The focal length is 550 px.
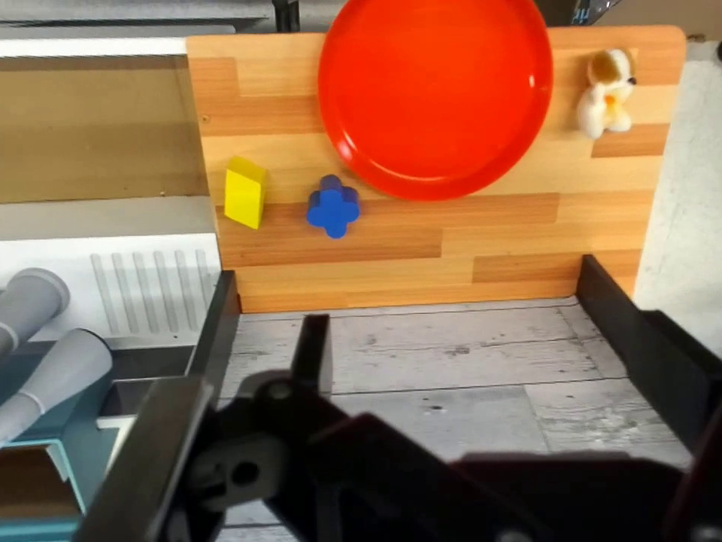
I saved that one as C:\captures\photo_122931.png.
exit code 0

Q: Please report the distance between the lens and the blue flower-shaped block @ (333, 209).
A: The camera is 43.9 cm from the blue flower-shaped block @ (333, 209).
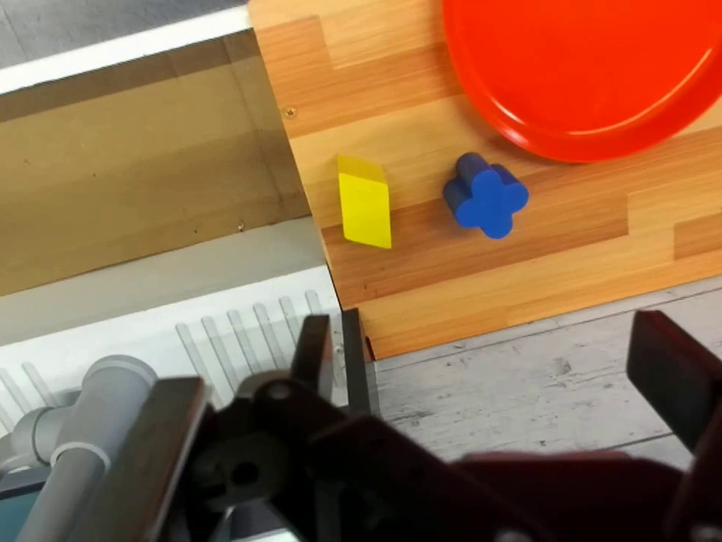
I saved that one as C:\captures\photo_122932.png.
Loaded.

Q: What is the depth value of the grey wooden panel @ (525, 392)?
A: The depth is 33.6 cm.
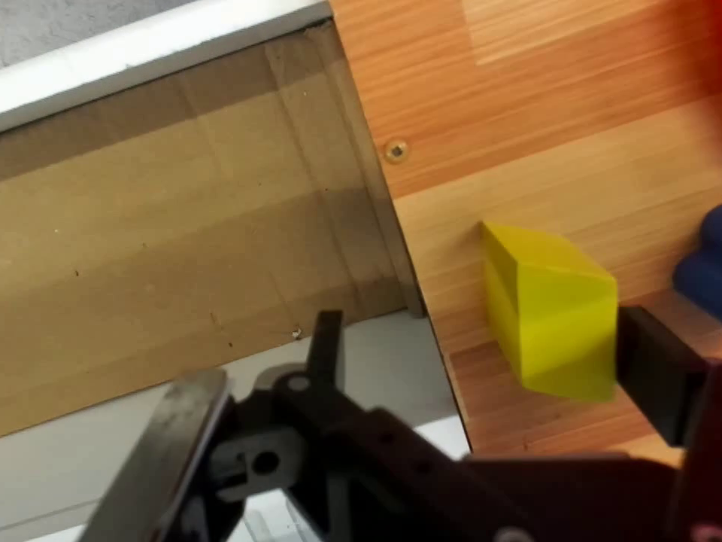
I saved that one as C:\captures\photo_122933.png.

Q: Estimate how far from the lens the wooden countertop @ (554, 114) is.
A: Roughly 16.3 cm.
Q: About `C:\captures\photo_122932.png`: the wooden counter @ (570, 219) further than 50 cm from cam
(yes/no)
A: No.
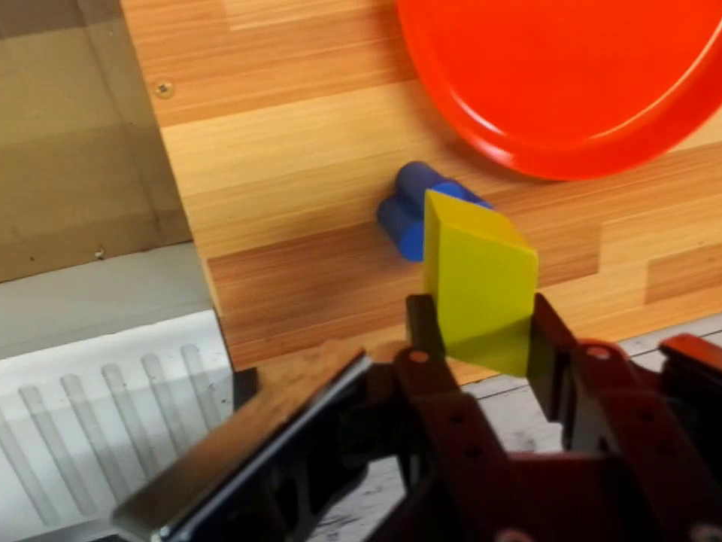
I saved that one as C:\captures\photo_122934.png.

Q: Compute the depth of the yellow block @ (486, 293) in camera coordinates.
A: About 15.7 cm.
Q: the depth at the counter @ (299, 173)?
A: It's 24.2 cm away.
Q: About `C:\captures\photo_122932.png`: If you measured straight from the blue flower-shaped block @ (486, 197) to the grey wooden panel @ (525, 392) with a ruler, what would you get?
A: Approximately 12.5 cm.
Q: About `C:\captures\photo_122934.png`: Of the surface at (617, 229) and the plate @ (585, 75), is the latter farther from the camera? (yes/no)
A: No.
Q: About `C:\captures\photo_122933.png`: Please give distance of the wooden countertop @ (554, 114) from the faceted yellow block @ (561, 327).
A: approx 6.6 cm
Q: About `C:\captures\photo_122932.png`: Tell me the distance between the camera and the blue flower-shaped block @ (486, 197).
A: 30.5 cm from the camera.
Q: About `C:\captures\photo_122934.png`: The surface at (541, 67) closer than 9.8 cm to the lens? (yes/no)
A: No.
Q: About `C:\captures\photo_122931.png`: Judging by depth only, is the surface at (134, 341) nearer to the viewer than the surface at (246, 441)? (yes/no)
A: No.
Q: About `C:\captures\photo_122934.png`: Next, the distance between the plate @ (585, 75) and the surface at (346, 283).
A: Close to 14.6 cm.
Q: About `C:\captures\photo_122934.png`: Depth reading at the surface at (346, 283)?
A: Roughly 26.9 cm from the viewpoint.
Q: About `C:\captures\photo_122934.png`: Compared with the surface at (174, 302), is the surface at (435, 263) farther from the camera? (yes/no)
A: No.
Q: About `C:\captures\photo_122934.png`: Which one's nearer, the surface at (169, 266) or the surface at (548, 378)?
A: Should be the surface at (548, 378).
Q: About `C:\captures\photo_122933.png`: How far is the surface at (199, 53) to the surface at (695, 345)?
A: 19.8 cm or so.
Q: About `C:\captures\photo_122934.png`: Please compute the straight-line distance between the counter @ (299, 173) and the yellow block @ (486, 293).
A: Just about 11.6 cm.
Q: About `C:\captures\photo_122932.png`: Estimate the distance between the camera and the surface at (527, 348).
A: I'd say 37.2 cm.
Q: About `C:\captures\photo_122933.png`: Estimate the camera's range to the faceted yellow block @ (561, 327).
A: Somewhere near 14.1 cm.
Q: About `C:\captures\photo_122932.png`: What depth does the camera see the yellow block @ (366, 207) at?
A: It's about 30.3 cm away.
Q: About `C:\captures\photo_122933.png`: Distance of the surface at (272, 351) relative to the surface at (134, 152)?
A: Around 12.1 cm, point to point.
